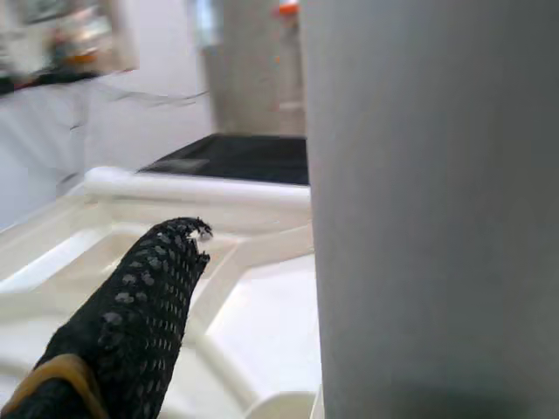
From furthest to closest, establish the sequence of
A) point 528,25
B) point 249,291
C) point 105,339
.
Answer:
point 249,291 > point 105,339 > point 528,25

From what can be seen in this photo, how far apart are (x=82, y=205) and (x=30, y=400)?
1.479ft

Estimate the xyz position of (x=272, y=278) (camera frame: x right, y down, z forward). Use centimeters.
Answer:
(-0.5, 6.6, 31.9)

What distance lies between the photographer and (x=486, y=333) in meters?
0.05

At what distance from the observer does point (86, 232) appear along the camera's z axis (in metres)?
0.43

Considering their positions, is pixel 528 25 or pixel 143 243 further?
pixel 143 243

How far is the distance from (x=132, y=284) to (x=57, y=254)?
39.5 cm

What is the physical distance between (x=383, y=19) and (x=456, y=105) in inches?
1.01

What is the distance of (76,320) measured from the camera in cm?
6.4

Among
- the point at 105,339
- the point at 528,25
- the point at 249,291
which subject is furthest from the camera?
the point at 249,291

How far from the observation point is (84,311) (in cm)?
6.5

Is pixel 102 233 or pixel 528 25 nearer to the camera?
pixel 528 25

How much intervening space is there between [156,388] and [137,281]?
0.02 metres

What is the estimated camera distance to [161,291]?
0.07m

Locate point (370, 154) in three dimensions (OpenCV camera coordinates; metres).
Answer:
(0.016, -0.009, 0.063)

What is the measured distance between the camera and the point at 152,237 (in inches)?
3.12

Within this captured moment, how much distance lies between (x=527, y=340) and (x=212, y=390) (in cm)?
21.6

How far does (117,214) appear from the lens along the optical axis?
1.403ft

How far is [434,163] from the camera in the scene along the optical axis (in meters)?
0.04

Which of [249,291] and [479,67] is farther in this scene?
[249,291]

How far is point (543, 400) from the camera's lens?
5.2cm

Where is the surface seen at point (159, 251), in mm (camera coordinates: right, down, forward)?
(-26, 10, 77)

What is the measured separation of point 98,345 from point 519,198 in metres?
0.07
